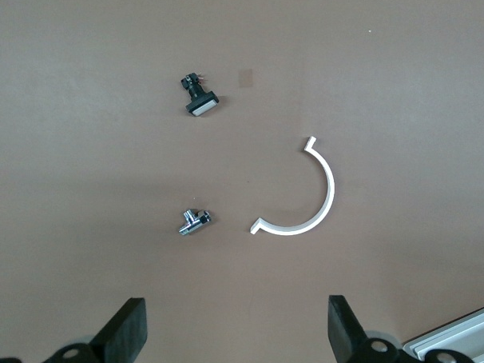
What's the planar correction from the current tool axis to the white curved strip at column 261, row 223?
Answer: 0.6 inches to the right / 1.4 inches down.
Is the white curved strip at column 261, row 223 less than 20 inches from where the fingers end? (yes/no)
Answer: Yes.
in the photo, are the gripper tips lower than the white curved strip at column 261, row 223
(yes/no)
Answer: Yes.
